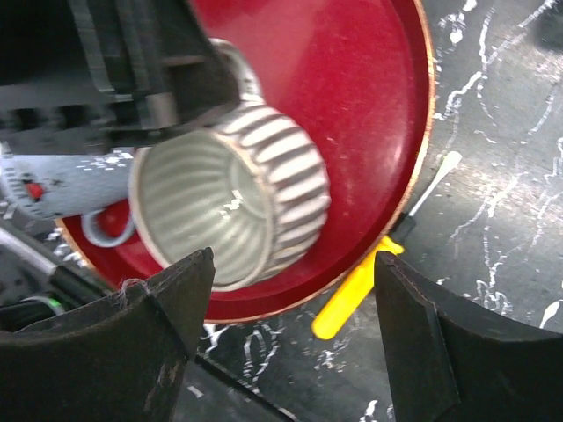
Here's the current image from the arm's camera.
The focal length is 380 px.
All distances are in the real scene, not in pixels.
Please give distance of pixel (359, 111) from pixel (360, 382). No need to be exact. Reply in plain English. -> Around 18 cm, point to point.
Estimate the real-world distance between pixel (93, 310) and pixel (193, 207). No need to be exact. Reply in plain English. -> I get 14 cm.
At what distance from the camera does pixel (93, 310) appear? No need to be exact. Reply in plain English. -> Depth: 9 cm.
